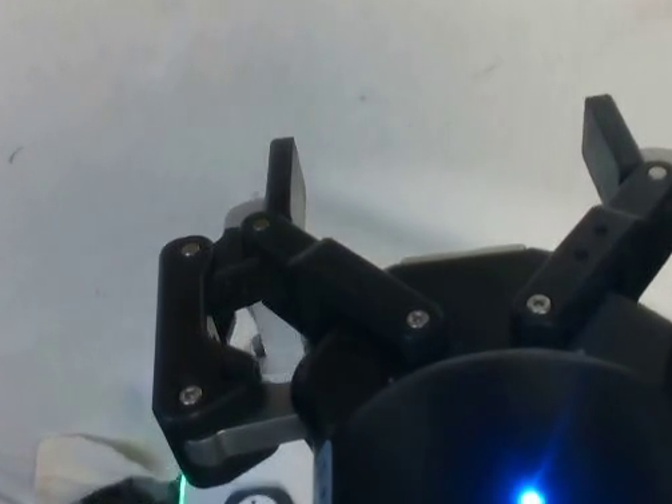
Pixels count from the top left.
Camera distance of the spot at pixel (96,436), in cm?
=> 75.4 centimetres
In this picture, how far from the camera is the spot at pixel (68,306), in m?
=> 0.633 metres
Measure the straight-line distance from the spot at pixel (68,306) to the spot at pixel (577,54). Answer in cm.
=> 41.3 centimetres
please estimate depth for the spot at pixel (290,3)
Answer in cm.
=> 46.1 centimetres
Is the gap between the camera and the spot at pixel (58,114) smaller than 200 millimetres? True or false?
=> false
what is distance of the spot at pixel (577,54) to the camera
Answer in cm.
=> 47.8 centimetres
